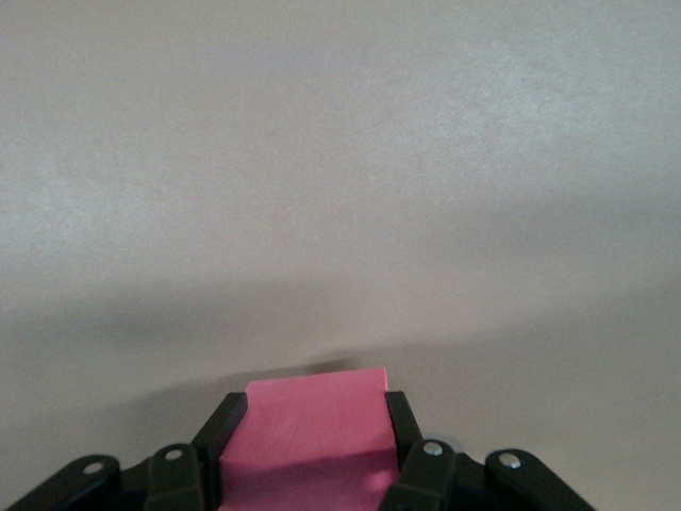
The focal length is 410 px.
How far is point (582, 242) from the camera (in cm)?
21.1
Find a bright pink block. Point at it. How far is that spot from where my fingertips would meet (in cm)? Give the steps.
Where the fingertips would meet: at (315, 407), depth ~ 16.4 cm
Bright pink block: at (311, 447), depth ~ 12.2 cm
Forward = object depth - fingertip depth = 12.2 - 16.4 = -4.2 cm
Right of the fingertips ~ 0.1 cm
Down from the fingertips ~ -0.3 cm
Total distance = sqrt(forward**2 + right**2 + down**2) = sqrt((-4.2)**2 + 0.1**2 + (-0.3)**2) = 4.2 cm
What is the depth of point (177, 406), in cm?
21.7
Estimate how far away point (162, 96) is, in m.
0.200
